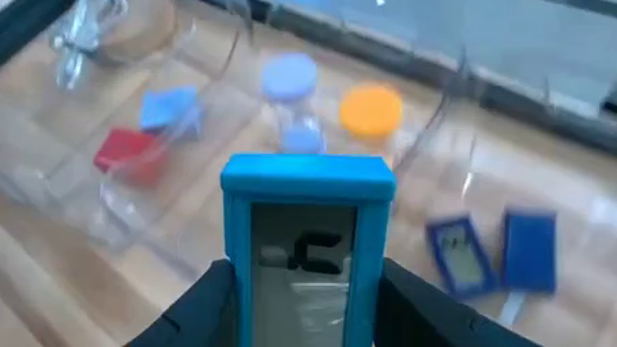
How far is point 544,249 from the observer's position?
0.331 meters

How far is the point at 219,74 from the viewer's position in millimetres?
503

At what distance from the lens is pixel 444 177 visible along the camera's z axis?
39.6 cm

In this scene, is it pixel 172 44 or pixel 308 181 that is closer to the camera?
pixel 308 181

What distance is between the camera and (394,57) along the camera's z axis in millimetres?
463

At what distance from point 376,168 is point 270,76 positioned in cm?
26.2

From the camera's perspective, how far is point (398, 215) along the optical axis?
0.382m

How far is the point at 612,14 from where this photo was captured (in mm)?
472

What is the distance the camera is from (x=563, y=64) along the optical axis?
42.9 centimetres

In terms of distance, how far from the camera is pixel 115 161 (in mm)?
414

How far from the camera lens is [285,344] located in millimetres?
103

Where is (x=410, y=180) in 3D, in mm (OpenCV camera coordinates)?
(89, 7, 399)

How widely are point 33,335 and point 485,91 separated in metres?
0.465

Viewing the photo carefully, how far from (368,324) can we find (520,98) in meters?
0.372

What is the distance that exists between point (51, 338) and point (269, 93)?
0.281 meters

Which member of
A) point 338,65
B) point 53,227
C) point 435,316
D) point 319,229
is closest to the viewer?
point 435,316

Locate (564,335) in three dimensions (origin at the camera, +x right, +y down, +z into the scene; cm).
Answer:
(17.9, 11.4, 31.7)

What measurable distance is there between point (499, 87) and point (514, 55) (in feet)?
0.150

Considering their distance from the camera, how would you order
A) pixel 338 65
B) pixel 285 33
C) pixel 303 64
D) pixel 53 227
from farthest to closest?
1. pixel 285 33
2. pixel 338 65
3. pixel 53 227
4. pixel 303 64

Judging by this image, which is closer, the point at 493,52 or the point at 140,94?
the point at 493,52

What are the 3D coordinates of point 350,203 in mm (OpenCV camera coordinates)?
(9, 6, 93)

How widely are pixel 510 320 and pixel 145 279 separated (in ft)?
0.969

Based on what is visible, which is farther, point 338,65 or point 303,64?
point 338,65
